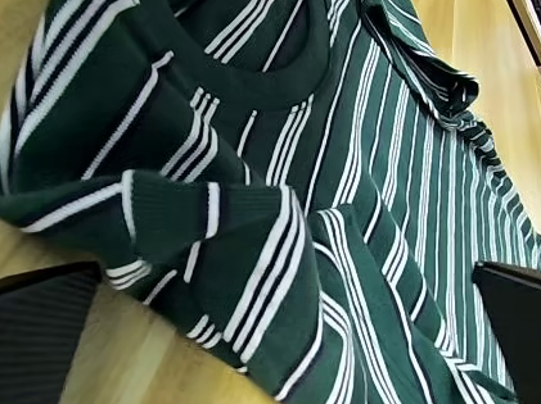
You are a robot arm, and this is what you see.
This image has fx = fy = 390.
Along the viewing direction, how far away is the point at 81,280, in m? Approximately 0.082 metres.
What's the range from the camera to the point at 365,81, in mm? Approximately 240 millimetres.
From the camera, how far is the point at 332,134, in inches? Approximately 7.6 inches.
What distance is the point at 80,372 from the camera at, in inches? Approximately 3.7 inches.
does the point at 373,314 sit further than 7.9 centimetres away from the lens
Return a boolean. True
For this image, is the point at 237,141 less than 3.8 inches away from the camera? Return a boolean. False
